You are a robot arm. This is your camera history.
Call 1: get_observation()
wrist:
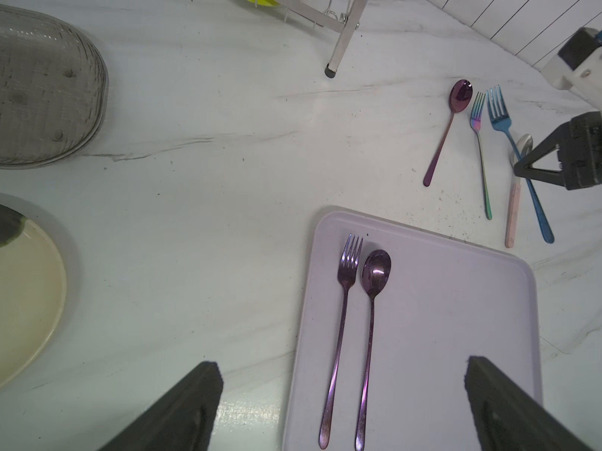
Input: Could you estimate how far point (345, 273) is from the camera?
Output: 30.3 centimeters, roughly.
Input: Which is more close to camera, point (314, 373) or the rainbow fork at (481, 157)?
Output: It's point (314, 373).
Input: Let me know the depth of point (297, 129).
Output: Estimated at 32.9 centimeters.
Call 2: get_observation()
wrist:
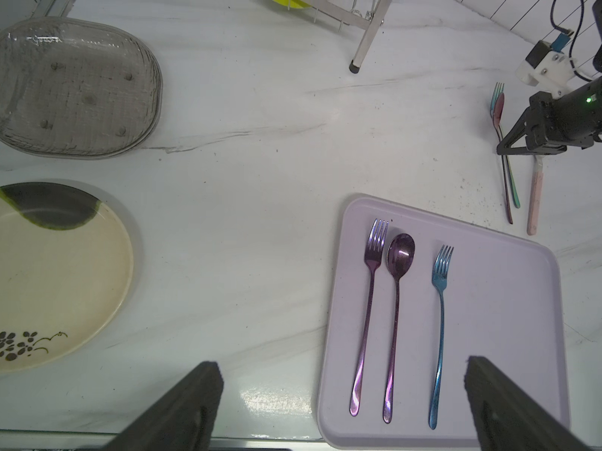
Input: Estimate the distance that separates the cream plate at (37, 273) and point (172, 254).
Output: I get 10.6 centimeters.
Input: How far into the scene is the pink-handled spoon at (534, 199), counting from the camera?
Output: Looks like 39.7 centimeters.
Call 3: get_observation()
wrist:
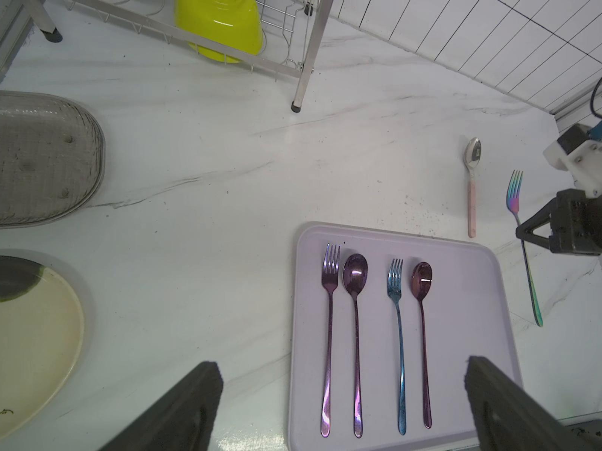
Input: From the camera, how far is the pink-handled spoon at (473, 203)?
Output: Roughly 46.4 centimeters from the viewpoint.
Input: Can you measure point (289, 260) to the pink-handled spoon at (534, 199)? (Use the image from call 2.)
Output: Somewhere around 43.6 centimeters.
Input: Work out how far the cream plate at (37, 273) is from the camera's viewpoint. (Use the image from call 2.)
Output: Around 25.4 centimeters.
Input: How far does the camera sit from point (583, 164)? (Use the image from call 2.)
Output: Roughly 44.7 centimeters from the viewpoint.
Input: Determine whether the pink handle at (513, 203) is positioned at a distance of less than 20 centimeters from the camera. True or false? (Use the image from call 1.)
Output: False
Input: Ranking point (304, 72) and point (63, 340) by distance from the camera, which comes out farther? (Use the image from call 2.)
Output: Point (304, 72) is more distant.
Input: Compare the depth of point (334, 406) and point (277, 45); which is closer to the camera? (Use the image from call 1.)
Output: Point (334, 406) is in front.
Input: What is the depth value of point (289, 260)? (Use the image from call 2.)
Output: It's 30.3 centimeters away.
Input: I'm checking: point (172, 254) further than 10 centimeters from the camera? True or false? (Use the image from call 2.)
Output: True
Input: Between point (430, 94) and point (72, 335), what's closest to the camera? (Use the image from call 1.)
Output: Point (72, 335) is nearer the lens.
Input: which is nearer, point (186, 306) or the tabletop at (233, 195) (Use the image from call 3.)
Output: It looks like point (186, 306) is nearer.
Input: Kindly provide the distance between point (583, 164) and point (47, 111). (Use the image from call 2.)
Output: The distance is about 83.2 centimeters.
